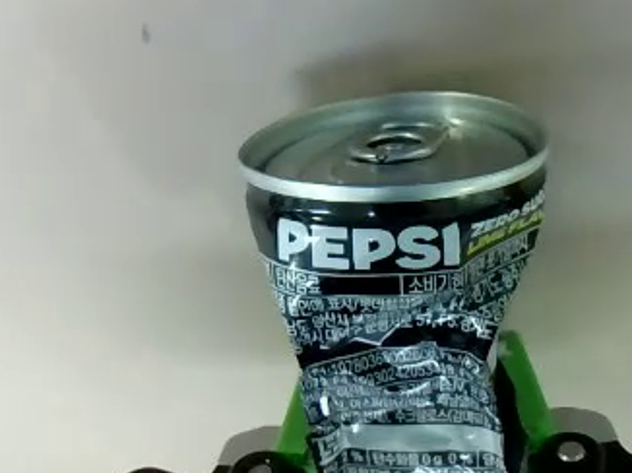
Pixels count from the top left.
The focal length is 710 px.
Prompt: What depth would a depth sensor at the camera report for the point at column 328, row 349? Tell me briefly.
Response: 12.0 cm from the camera.

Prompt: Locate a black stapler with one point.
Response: I can't find the black stapler in this picture.

